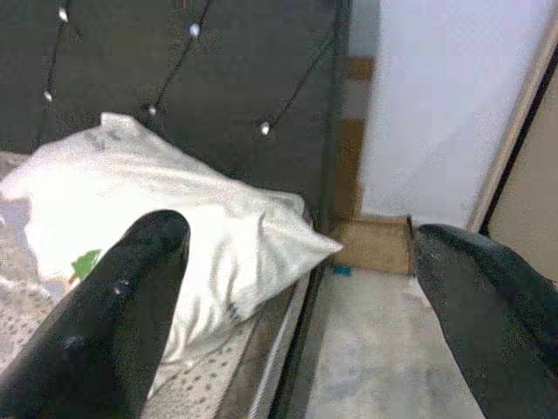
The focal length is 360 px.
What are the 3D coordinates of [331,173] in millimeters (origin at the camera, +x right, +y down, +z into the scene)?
(113, -85, 810)

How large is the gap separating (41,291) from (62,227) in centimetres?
16.2

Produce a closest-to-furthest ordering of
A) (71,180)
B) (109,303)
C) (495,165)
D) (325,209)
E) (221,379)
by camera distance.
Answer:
(109,303)
(221,379)
(71,180)
(325,209)
(495,165)

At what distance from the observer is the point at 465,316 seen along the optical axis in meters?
0.081

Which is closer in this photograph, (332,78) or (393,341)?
(332,78)

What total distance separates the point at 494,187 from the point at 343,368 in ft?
2.254

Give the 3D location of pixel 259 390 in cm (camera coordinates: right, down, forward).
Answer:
(-3.4, 26.9, 53.3)

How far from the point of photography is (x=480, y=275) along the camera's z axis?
0.073 meters

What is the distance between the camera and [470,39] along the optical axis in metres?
0.927

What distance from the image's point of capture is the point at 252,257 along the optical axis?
49.8 cm

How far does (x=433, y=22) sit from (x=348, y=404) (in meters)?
0.981

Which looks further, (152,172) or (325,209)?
(325,209)

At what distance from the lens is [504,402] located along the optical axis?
70mm

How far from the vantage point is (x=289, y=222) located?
54.3 centimetres

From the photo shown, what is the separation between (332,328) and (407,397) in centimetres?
24.3

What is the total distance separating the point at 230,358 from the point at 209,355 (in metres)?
0.030

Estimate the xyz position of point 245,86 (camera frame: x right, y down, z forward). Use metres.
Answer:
(-0.072, -0.246, 0.708)

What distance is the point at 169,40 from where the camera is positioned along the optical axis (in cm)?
69.7

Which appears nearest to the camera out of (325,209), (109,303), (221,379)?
(109,303)

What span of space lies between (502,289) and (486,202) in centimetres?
118.4

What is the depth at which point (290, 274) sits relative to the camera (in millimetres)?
533

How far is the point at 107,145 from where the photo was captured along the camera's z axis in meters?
0.699
